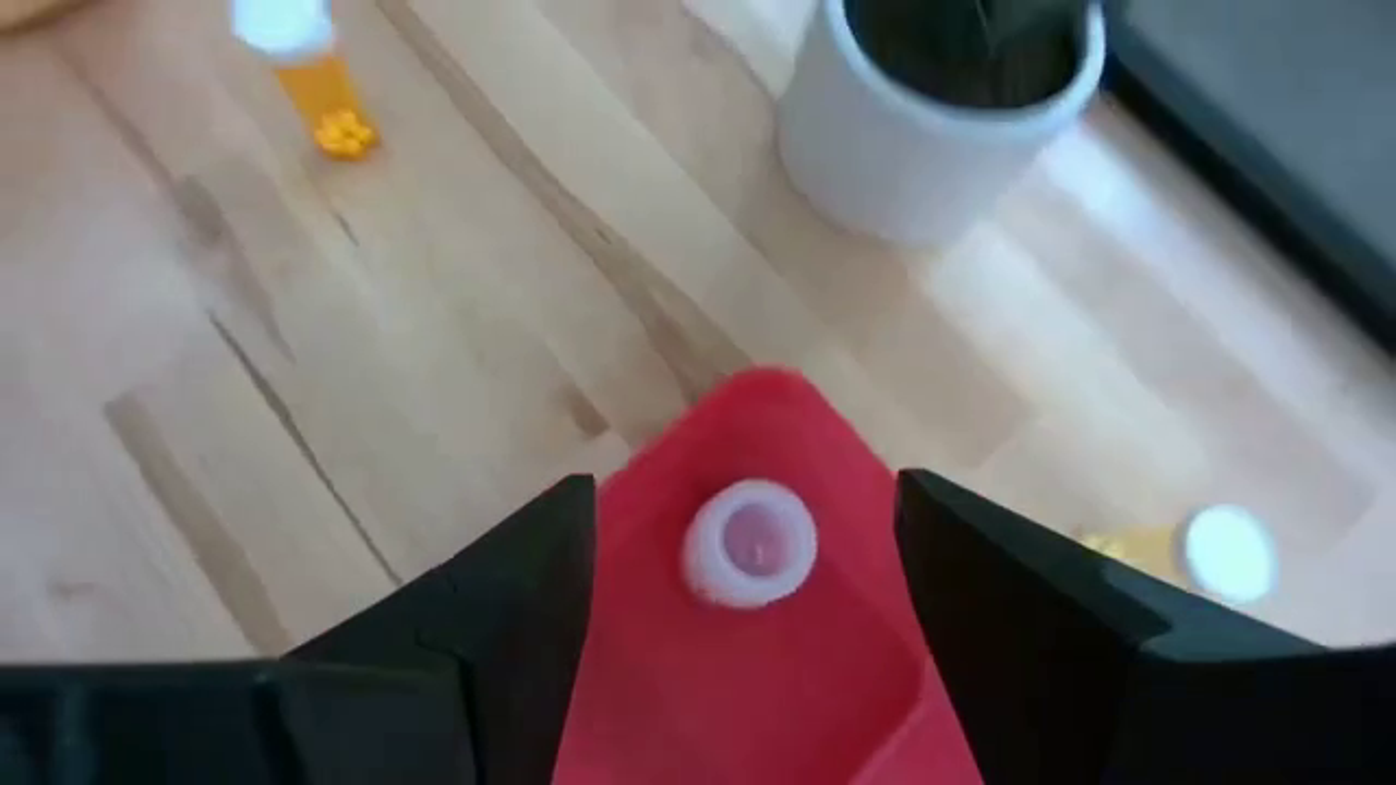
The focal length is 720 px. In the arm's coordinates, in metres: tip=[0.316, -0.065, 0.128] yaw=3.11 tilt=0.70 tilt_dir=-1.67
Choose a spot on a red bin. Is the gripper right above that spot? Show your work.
Red bin: pixel (751, 642)
Going straight down, the gripper lands at: (719, 558)
Offset right in the image ≈ 0.016 m
Offset up in the image ≈ -0.021 m
Image right, in the arm's axes = (cos(yaw), sin(yaw)) = (cos(3.11), sin(3.11)) = (-1.000, 0.032)
Image up, in the arm's axes = (-sin(yaw), cos(yaw)) = (-0.032, -1.000)
Move = offset right × image right + offset up × image up = 0.016 × (-1.000, 0.032) + (-0.021) × (-0.032, -1.000) = (-0.015, 0.022) m
New position = tip + move = (0.316, -0.065) + (-0.015, 0.022) = (0.301, -0.043) m
Length of the move = √((-0.015)² + 0.022²) = 0.027 m
Lined up (within 0.02 m)? 0.027 ≥ 0.02, so no
